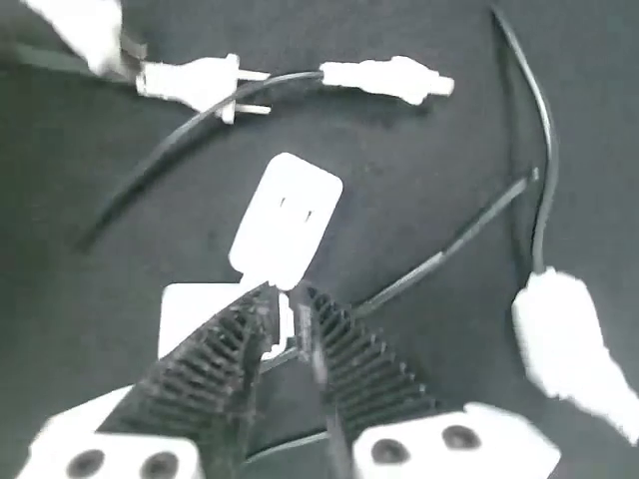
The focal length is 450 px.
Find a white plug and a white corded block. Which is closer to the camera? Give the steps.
White plug: at (402, 77), depth ≈ 18.8 cm
White corded block: at (569, 363), depth ≈ 22.2 cm
Compare the depths: 18.8 < 22.2
Closer: white plug
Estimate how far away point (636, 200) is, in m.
0.239
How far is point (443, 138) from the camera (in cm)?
21.1
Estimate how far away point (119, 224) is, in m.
0.190
